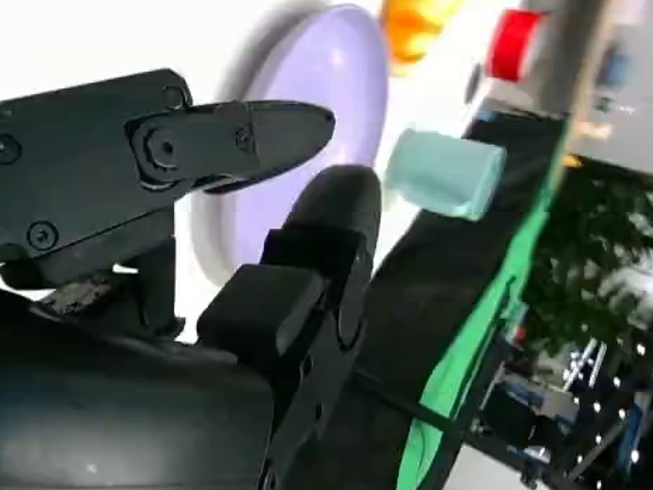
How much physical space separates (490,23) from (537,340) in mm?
3881

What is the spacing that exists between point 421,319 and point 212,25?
2.427 feet

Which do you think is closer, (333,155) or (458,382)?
(333,155)

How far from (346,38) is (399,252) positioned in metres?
0.718

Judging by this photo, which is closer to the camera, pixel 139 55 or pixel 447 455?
pixel 139 55

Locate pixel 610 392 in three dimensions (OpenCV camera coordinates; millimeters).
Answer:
(2430, 1274, 4872)

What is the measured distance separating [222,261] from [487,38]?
22.46 inches

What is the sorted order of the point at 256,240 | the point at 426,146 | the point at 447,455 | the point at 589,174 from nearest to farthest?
1. the point at 256,240
2. the point at 426,146
3. the point at 447,455
4. the point at 589,174

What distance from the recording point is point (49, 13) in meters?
0.185

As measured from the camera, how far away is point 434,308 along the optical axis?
0.950m

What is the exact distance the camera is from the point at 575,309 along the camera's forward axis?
156.91 inches

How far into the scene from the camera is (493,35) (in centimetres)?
76.9

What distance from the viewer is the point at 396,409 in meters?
0.848

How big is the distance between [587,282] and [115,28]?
422.2 centimetres

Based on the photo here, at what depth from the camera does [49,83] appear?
0.194 m

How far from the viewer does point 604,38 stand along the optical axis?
5.799 feet

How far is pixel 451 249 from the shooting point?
1.046 metres

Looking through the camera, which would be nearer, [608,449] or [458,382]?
[458,382]

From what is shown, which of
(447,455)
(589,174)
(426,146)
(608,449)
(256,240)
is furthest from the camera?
(608,449)

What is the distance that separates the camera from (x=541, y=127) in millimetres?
1151

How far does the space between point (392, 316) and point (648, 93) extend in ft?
5.834

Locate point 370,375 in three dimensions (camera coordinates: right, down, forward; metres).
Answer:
(0.068, 0.207, 0.872)

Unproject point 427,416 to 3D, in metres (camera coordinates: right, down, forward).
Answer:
(0.150, 0.257, 0.828)
